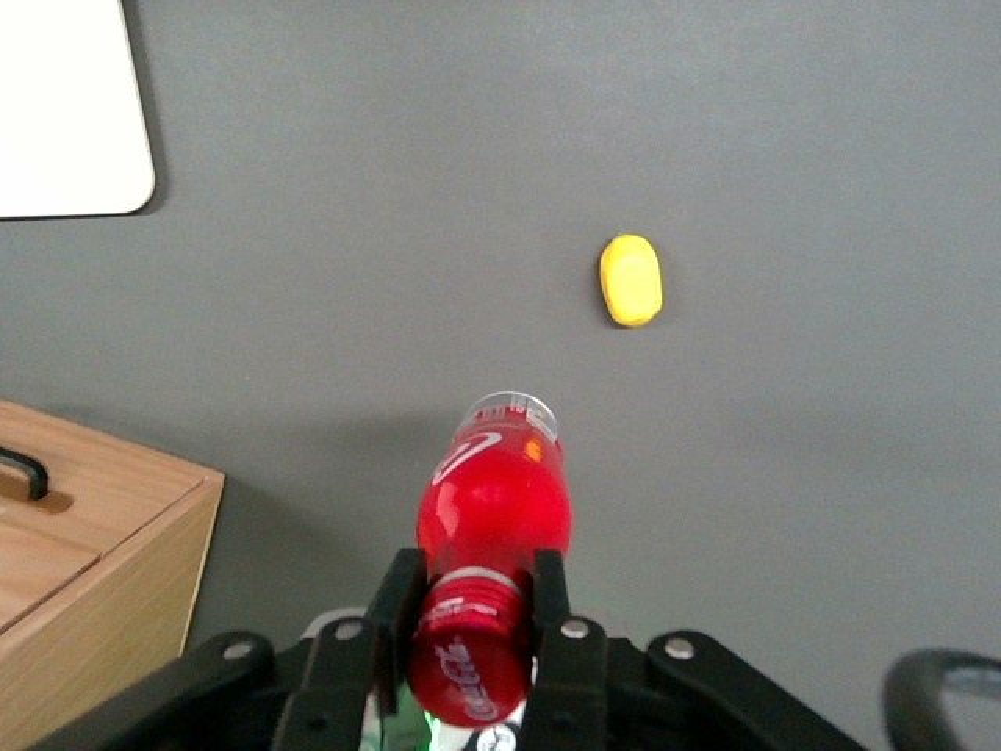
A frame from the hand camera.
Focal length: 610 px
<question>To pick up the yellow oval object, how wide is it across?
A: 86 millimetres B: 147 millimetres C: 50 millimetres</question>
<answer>C</answer>
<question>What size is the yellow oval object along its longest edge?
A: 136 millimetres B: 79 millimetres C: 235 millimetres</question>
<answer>B</answer>
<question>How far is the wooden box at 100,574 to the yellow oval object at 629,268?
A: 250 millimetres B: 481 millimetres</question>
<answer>B</answer>
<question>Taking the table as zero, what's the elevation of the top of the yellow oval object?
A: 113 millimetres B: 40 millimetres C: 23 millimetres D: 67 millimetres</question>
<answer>B</answer>
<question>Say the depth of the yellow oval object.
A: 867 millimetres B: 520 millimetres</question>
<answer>B</answer>
